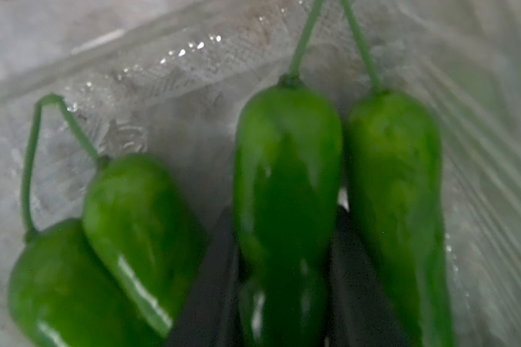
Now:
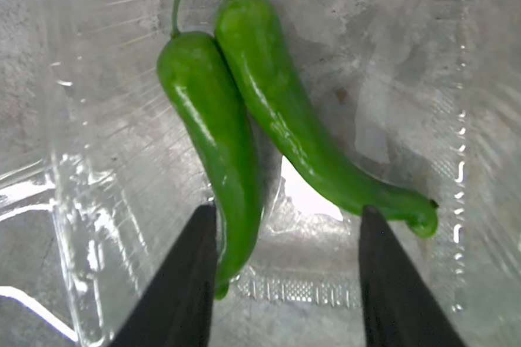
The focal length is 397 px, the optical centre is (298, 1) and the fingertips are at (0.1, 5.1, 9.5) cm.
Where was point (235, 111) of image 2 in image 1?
[120, 326]
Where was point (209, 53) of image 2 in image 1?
[74, 265]
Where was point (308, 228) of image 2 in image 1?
out of view
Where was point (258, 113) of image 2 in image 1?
[157, 325]
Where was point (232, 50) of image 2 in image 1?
[106, 256]
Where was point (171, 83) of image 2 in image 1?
[31, 320]
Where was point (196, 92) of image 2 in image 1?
[65, 317]
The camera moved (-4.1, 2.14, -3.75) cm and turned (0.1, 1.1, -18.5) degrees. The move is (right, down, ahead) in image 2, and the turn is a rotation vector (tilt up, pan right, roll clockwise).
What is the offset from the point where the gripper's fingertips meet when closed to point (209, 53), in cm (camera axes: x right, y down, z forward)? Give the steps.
In image 1: (74, 265)
Lens distortion: small
Corrected for the turn = (74, 265) rotated by (-0.1, -1.1, 18.5) degrees = (-10, 182)
Parallax in x = -10 - 209 = -219 px
Pixels from centre = -10 - 298 = -308 px
Depth = (focal length * move right - pixels from centre * move ahead) / parallax = (397 * (-4.1) - (-308) * (-3.75)) / (-219) = (-1627.7 - 1155) / (-219) = -2782.7 / (-219) = 12.7 cm
Right of the camera = (x - centre x) * depth / focal length = (209 - 298) * 12.7 / 397 = -2.8 cm
Down from the camera = (y - centre y) * depth / focal length = (53 - 1) * 12.7 / 397 = 1.7 cm
From the fingertips = (right, down, depth) - fingertips = (-2.8, 1.7, 12.7) - (0.1, 5.1, 9.5) = (-2.9, -3.4, 3.2) cm
Between the fingers? no
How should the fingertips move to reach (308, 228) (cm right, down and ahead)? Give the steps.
In image 1: out of view, so can't triangulate
Depth ≈ 15.8 cm
Right of the camera ≈ 0.4 cm
Down from the camera ≈ 8.5 cm
From the fingertips = (right, down, depth) - fingertips = (0.4, 8.5, 15.8) - (0.1, 5.1, 9.5) = (0.3, 3.4, 6.3) cm
Between the fingers? no
